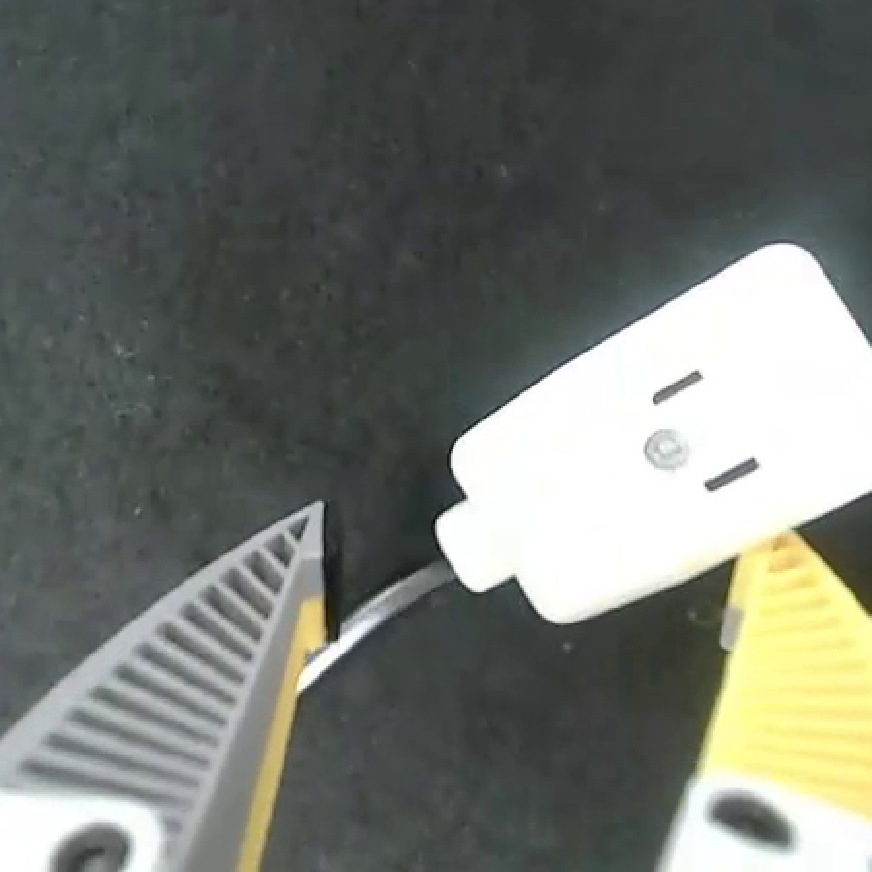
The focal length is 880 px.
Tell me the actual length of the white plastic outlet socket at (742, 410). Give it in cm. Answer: about 5.5 centimetres
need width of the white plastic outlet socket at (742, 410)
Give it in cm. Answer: about 2.9 centimetres
